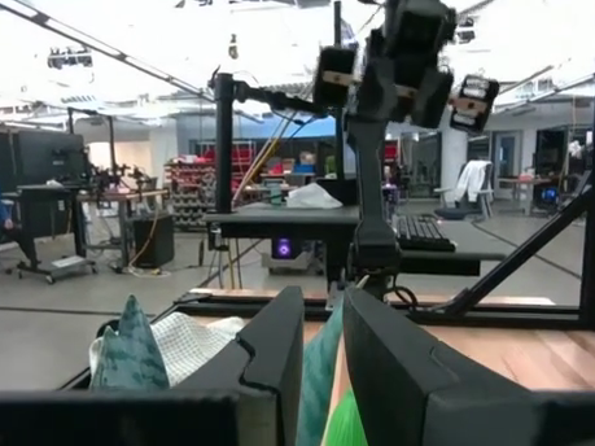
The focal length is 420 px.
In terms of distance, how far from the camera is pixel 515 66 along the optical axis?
174.28 inches

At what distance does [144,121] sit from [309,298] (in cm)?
470.2

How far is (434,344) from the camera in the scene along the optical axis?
0.07 metres

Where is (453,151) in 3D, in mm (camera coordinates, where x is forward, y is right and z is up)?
(4283, 1564, 724)

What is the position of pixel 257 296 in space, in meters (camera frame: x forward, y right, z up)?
(0.789, -0.076, -0.138)

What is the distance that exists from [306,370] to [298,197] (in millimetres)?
1109

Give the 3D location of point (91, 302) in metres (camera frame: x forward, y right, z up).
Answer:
(2.995, -1.505, -0.582)

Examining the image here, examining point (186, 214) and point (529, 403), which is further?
point (186, 214)

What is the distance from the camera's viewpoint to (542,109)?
4509mm

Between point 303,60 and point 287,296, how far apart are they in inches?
181.10

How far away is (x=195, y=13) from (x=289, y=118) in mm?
3560

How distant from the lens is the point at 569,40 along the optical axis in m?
4.31

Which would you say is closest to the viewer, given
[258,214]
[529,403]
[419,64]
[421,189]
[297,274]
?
[529,403]

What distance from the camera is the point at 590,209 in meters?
0.63

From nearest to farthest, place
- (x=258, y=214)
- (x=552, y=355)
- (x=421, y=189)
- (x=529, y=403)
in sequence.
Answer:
(x=529, y=403), (x=552, y=355), (x=258, y=214), (x=421, y=189)

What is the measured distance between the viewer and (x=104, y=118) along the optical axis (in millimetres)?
4681

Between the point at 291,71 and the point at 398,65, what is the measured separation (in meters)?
4.26

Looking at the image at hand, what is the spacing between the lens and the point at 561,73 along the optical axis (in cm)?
439.9

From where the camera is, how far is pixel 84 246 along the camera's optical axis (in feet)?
12.27

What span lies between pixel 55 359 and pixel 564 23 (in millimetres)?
5247

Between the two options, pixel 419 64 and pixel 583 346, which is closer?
pixel 419 64

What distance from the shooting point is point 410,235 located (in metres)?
1.04

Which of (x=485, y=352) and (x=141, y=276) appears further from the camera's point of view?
(x=141, y=276)
